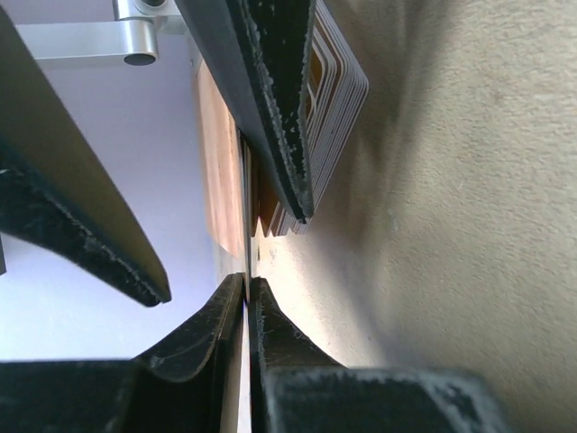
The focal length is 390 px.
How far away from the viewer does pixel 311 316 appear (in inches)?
7.25

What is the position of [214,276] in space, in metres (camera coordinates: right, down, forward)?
(-0.112, 0.089, 0.573)

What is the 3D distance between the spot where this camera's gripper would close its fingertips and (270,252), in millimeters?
95

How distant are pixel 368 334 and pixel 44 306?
515 mm

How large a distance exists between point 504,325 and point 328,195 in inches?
3.29

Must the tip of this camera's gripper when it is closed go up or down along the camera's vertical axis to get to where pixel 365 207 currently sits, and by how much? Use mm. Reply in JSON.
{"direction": "up", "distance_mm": 29}

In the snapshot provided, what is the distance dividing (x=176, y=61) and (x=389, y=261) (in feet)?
1.540

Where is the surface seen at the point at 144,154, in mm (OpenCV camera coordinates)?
(-191, -82, 503)

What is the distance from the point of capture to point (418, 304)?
4.06 inches

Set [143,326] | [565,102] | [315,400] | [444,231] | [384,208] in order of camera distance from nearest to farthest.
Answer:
[315,400]
[565,102]
[444,231]
[384,208]
[143,326]

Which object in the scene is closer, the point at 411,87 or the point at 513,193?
the point at 513,193

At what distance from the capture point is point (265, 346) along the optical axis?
8.0 centimetres

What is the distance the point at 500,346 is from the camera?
79 mm

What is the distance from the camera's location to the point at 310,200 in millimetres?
92

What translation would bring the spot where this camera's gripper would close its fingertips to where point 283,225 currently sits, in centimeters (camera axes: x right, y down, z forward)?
(1.4, -2.2, 1.0)

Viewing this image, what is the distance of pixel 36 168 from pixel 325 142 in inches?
3.55

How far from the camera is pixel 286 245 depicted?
0.690 feet

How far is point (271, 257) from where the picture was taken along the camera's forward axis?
24.1cm

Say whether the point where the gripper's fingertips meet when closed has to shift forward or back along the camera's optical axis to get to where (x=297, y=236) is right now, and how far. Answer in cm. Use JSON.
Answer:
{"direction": "forward", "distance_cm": 4.4}

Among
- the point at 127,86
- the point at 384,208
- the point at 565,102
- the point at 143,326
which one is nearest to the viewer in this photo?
the point at 565,102

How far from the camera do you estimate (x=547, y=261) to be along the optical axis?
6.7 cm

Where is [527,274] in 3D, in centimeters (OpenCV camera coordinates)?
(4.3, 1.0, 7.1)

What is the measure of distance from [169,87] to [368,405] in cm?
52.7

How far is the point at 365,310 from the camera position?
131 mm

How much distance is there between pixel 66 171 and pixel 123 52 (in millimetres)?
300

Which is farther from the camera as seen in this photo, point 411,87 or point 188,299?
point 188,299
